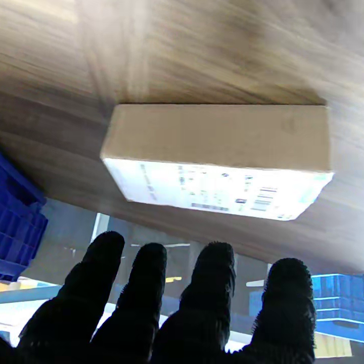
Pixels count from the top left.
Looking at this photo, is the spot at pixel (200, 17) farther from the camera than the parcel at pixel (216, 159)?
No

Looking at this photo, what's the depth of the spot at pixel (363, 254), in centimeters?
The spot at pixel (363, 254) sits about 43.9 cm away.

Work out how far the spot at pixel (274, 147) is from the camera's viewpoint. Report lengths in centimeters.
Its depth is about 16.9 cm.

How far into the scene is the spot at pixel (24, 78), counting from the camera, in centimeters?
Somewhere near 18.1 cm.

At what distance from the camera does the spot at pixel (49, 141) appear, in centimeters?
Roughly 26.3 cm.

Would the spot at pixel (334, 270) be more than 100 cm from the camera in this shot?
No

